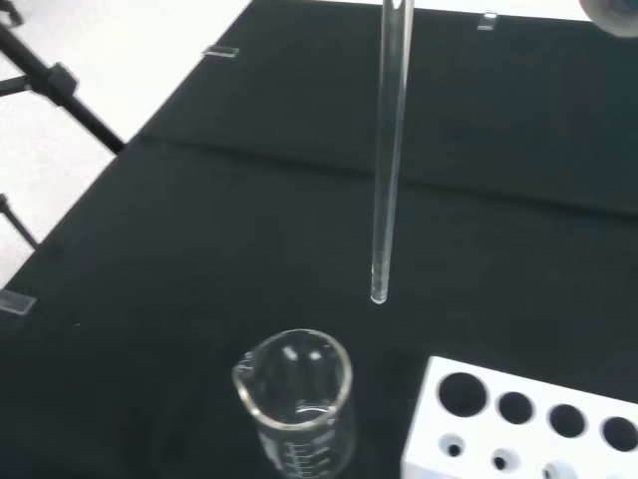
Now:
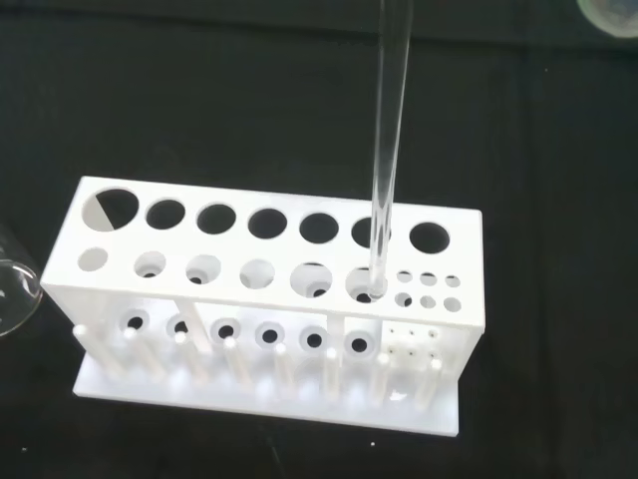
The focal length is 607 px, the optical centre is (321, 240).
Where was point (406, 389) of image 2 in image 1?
out of view
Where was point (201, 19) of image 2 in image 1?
[486, 191]
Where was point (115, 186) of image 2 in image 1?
[463, 370]
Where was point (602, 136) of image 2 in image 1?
out of view
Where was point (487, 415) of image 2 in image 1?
out of view
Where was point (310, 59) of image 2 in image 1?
[599, 240]
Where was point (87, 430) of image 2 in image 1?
out of view
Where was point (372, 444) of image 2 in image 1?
out of view
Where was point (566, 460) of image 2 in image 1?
out of view
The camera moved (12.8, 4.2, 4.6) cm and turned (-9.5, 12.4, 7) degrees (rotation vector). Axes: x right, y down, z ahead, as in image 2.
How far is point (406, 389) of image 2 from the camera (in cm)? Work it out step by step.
In image 1: out of view, so can't triangulate
Depth by eye ≈ 37.1 cm
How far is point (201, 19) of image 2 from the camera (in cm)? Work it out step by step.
In image 1: (486, 191)
Lens distortion: small
Corrected for the turn = (486, 191) rotated by (9.5, -12.4, -7) degrees = (340, 79)
Parallax in x = 340 - 201 = 139 px
Pixels from centre = 340 - 321 = 19 px
Depth = (focal length · move right - pixels from centre · move ahead) / parallax = (607 · 12.8 - 19 · 4.6) / 139 = (7769.6 - 87.4) / 139 = 7682.2 / 139 = 55.3 cm
